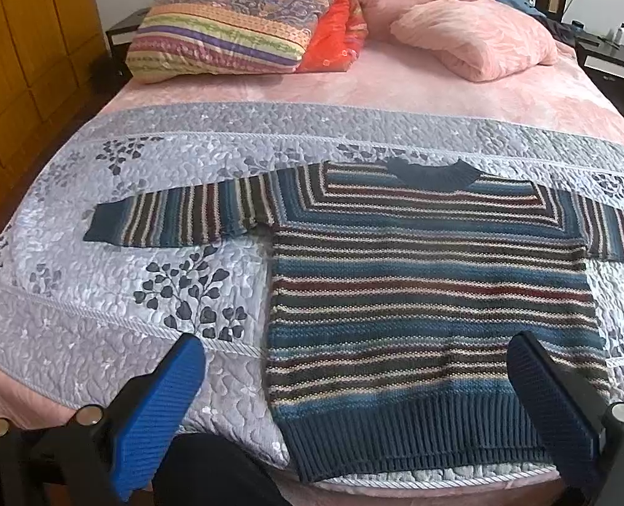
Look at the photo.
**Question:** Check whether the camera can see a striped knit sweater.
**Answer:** Yes

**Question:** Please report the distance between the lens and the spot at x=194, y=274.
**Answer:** The depth is 580 millimeters.

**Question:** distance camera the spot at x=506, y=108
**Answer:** That's 861 millimeters.

